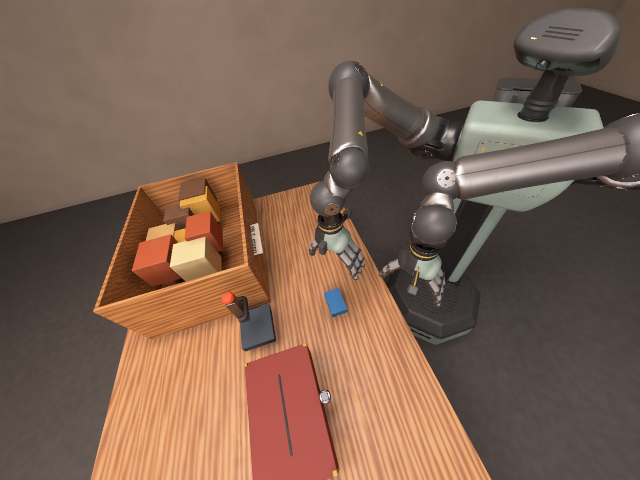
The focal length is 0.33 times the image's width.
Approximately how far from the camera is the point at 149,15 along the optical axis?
193.5cm

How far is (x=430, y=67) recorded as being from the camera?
2857mm

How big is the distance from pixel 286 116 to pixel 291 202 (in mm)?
1995

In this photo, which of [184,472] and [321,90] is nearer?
[184,472]

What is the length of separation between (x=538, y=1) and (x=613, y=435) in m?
4.084

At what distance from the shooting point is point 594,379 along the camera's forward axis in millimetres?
1279

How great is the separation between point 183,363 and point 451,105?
411.8 cm

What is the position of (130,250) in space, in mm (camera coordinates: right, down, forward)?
(-704, 39, 876)

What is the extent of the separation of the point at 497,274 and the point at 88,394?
2870mm

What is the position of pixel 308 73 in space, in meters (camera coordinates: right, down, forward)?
(-0.124, -1.799, 2.546)

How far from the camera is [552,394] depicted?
125.8 cm

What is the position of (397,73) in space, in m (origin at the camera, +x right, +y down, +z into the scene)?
(0.921, -1.978, 2.801)

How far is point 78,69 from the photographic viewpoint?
204.5cm

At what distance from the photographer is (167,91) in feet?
7.621

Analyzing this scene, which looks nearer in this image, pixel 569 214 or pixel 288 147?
pixel 569 214

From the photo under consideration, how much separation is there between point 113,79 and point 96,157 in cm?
88.7

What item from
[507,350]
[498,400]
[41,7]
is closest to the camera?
[498,400]

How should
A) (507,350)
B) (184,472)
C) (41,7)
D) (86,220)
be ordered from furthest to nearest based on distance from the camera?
(86,220) → (41,7) → (507,350) → (184,472)

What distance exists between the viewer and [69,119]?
226.9 centimetres

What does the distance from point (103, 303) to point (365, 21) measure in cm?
309.8

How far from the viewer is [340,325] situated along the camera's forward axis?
0.831 m

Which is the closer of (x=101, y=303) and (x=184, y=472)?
(x=184, y=472)

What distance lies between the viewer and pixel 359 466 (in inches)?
23.63
